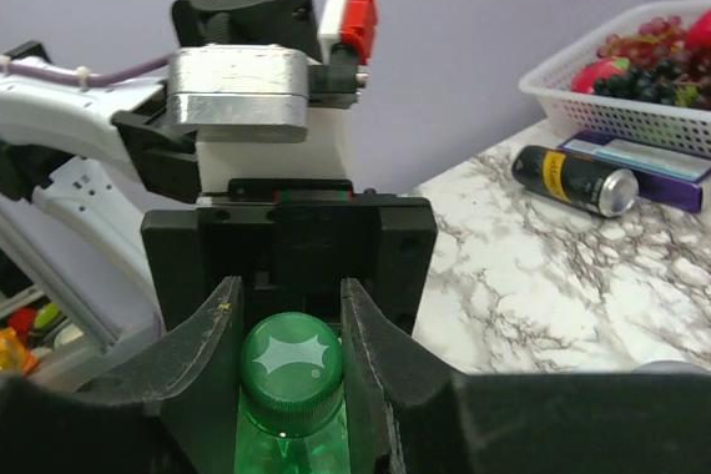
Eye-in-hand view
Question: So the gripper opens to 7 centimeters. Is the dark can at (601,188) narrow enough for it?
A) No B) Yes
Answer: B

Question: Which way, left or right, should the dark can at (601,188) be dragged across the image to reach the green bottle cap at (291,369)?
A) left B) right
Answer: A

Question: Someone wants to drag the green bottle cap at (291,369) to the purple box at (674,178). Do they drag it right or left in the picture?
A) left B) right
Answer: B

